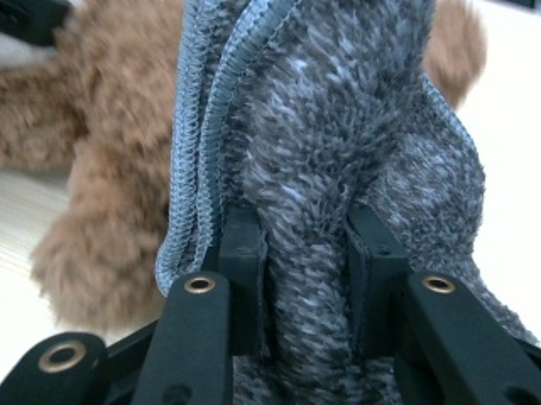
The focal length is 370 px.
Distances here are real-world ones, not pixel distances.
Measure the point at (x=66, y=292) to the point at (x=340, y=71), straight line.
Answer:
15.5 cm
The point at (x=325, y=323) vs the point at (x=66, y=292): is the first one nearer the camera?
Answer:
yes
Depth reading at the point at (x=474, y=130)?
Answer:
29.1 cm
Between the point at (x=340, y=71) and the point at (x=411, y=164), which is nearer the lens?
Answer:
the point at (x=340, y=71)
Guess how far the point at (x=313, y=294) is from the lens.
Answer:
8.3 cm
